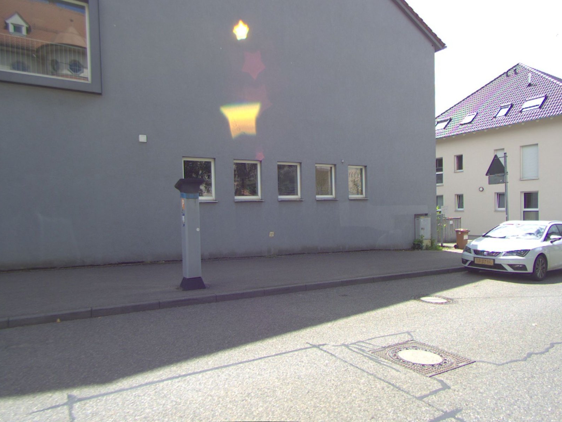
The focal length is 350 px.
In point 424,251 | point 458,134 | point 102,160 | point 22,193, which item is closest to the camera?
point 22,193

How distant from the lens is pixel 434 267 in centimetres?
969

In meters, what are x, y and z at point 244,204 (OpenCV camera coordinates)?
(-1.15, -0.19, 10.77)

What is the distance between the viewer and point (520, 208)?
79.3 ft

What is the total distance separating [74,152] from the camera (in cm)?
817

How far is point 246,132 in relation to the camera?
35.4 ft

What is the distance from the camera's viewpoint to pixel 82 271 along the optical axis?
704 centimetres

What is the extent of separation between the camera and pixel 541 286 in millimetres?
7603

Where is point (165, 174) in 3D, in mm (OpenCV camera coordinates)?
(-3185, -962, 9414)

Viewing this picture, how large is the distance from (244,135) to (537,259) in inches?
337

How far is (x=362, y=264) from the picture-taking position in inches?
368

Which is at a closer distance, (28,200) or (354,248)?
(28,200)

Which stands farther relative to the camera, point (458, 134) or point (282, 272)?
point (458, 134)

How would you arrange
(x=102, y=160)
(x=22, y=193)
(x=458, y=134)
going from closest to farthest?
(x=22, y=193), (x=102, y=160), (x=458, y=134)

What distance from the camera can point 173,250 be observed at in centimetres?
952

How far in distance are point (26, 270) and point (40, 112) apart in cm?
350

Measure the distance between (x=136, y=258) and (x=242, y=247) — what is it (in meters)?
3.21

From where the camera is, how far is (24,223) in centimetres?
765

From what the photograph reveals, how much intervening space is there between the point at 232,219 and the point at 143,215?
2658 millimetres

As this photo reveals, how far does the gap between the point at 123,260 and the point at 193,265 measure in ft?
10.1

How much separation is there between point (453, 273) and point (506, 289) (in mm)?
1822

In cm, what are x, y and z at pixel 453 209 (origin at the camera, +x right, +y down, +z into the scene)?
(1337, -12, 2761)

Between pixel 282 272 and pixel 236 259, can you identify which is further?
pixel 236 259
